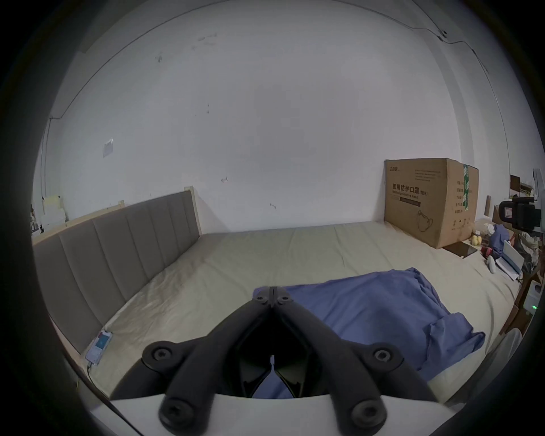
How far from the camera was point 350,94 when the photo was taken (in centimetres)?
89.7

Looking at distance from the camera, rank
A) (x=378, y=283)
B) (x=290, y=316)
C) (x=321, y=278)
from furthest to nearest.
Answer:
(x=321, y=278), (x=378, y=283), (x=290, y=316)

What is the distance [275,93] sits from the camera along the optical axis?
0.924 metres

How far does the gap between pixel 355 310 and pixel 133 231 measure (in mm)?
864

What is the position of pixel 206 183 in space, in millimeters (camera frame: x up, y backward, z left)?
(255, -1103, 488)

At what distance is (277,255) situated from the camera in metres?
0.761

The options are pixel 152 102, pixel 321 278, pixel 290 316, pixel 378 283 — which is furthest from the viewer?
pixel 152 102

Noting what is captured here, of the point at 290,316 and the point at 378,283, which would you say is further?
the point at 378,283

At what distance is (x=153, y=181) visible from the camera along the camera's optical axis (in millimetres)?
1090

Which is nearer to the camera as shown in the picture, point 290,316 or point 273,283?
point 290,316

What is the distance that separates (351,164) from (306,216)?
521 millimetres

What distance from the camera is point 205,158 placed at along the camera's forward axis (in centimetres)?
105.4

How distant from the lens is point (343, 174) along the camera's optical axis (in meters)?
1.071

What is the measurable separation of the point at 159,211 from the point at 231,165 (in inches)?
22.75

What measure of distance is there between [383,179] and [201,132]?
1.446 meters

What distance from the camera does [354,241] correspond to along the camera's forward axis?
814mm

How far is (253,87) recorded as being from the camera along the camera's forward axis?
910 millimetres

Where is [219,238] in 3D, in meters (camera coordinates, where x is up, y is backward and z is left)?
(-0.137, -1.056, 0.366)

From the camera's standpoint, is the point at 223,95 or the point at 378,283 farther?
the point at 223,95

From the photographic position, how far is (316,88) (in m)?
0.900

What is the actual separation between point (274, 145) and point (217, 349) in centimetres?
112.6

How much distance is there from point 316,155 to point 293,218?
0.484m

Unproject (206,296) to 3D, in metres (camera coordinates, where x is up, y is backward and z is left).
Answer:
(-0.274, -0.490, 0.231)
